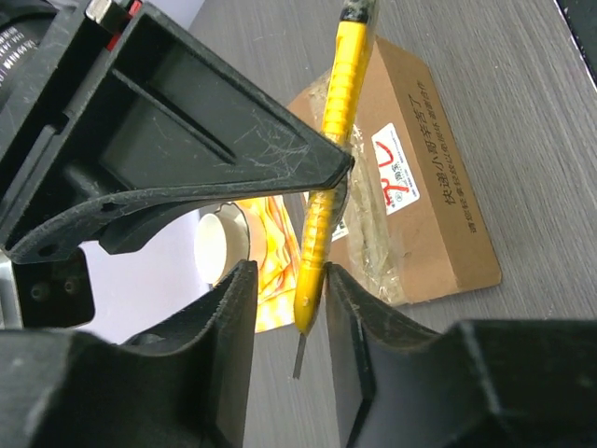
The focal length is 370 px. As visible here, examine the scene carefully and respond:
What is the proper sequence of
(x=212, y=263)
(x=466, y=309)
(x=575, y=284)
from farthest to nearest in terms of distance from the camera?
(x=212, y=263) > (x=466, y=309) > (x=575, y=284)

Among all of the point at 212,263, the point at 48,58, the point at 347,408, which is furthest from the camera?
the point at 212,263

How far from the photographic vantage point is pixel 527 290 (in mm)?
321

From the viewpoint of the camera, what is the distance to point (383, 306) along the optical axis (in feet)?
0.318

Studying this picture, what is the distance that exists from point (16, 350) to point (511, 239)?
0.370 metres

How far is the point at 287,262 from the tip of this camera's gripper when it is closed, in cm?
39.9

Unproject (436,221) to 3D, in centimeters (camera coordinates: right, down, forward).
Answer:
(10.8, -0.3, 28.9)

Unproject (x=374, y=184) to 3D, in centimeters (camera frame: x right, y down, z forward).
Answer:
(6.9, -3.8, 33.6)

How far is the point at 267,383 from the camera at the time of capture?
0.615 m

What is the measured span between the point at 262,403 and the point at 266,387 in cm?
3.4

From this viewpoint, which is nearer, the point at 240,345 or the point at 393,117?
the point at 240,345

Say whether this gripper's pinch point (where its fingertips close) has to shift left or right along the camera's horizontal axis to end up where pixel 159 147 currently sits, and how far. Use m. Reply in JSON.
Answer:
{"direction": "left", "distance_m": 0.045}

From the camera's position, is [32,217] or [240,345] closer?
[240,345]

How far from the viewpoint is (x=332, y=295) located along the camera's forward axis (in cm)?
12.0

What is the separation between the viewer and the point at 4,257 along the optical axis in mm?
155

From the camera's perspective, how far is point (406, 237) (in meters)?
0.310

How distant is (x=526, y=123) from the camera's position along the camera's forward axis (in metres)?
0.324

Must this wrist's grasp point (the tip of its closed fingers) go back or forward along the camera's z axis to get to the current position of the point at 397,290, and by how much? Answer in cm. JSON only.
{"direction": "forward", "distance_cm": 16.5}

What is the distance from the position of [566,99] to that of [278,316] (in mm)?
452

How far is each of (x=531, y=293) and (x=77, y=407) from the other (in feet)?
1.202

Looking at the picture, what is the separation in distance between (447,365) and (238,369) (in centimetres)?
6.9

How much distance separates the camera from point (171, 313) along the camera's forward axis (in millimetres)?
752

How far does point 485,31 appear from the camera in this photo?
0.352 metres

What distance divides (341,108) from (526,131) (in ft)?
0.919

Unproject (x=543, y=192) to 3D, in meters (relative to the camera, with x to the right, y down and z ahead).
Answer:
(0.210, -0.029, 0.313)

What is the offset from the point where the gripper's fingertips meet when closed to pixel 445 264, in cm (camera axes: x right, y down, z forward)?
(11.6, 1.2, 13.3)

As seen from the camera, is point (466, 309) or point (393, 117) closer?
point (393, 117)
